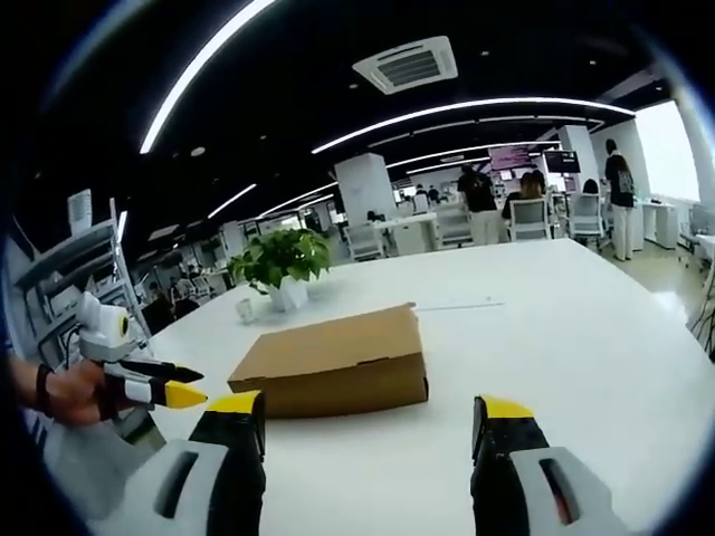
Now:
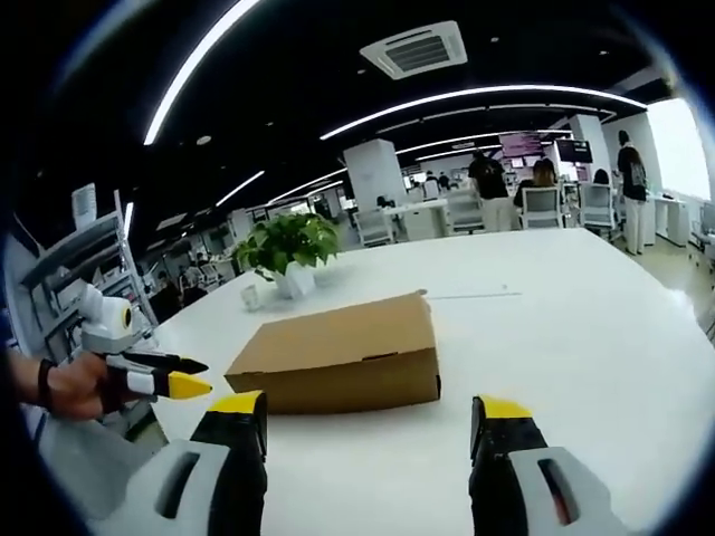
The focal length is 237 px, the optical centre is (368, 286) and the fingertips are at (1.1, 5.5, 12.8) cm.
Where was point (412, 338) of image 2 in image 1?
[401, 346]
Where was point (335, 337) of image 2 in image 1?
[331, 346]
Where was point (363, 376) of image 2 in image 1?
[357, 380]
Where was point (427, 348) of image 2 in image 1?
[415, 353]
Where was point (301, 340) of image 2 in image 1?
[298, 348]
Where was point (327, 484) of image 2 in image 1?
[324, 480]
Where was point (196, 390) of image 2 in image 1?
[192, 399]
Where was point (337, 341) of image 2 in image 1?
[333, 349]
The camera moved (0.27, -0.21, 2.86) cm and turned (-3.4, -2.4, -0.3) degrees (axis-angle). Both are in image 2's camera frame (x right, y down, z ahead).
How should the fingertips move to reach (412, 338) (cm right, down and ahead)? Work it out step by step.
In image 1: (401, 346)
Lens distortion: small
With the camera's turn undone = (401, 346) rotated by (3.4, 2.4, 0.3) degrees = (410, 332)
Parallax in y = 332 − 338 = -6 px, too small to triangulate
Estimated depth ≈ 26.3 cm
Right of the camera ≈ 5.0 cm
Down from the camera ≈ 6.0 cm
From the fingertips = (right, down, depth) − fingertips = (5.0, 6.0, 26.3) − (1.1, 5.5, 12.8) = (3.9, 0.5, 13.5) cm
Between the fingers? no
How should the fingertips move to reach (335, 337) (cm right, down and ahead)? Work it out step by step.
In image 1: (331, 346)
Lens distortion: small
With the camera's turn undone = (331, 346) rotated by (3.4, 2.4, 0.3) degrees = (341, 331)
Parallax in x = 341 − 335 = 6 px, too small to triangulate
Estimated depth ≈ 31.3 cm
Right of the camera ≈ -4.4 cm
Down from the camera ≈ 7.0 cm
From the fingertips = (right, down, depth) − fingertips = (-4.4, 7.0, 31.3) − (1.1, 5.5, 12.8) = (-5.5, 1.5, 18.5) cm
Between the fingers? no
